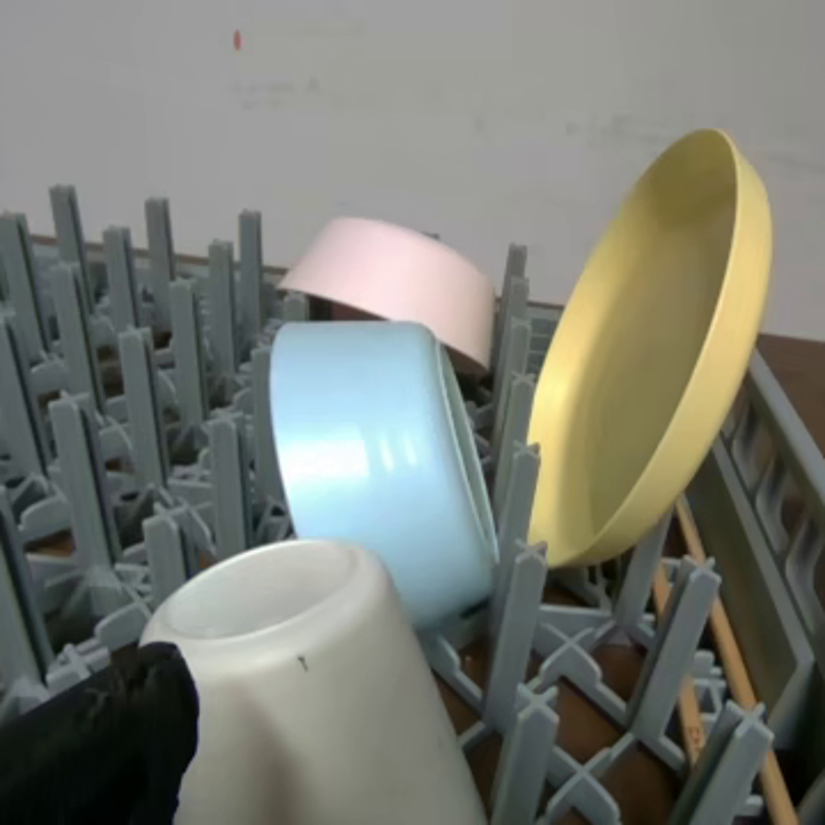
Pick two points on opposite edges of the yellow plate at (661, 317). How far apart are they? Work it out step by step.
Real span ≈ 15.8 cm
Opposite edges: (567, 565), (731, 142)
Apparent span = √((731 − 567)² + (565 − 142)²) = 454 px
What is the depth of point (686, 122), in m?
0.548
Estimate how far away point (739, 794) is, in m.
0.190
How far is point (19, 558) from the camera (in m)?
0.225
